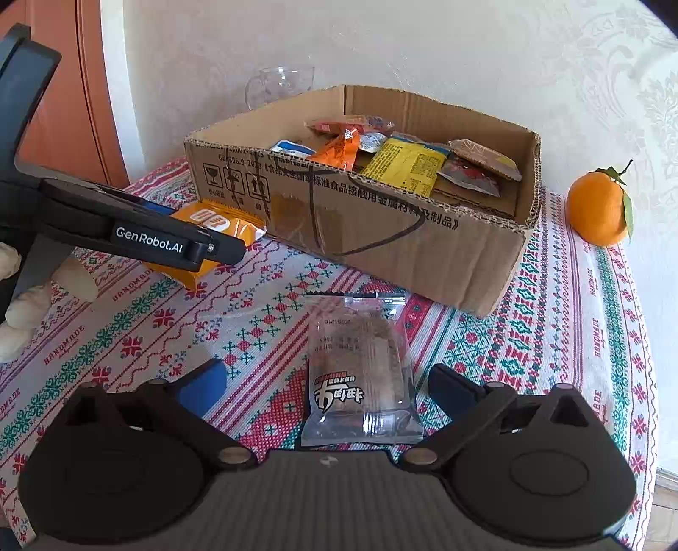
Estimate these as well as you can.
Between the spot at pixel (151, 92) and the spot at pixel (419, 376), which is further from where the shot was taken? the spot at pixel (151, 92)
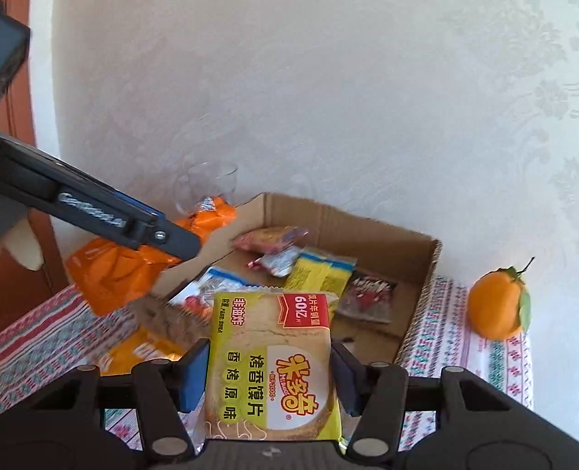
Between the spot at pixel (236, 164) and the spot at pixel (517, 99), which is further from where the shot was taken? the spot at pixel (236, 164)
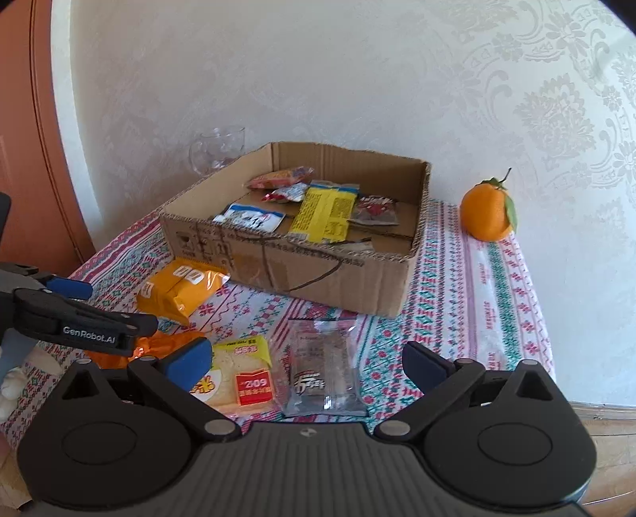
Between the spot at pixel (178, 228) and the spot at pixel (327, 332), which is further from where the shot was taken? the spot at pixel (178, 228)
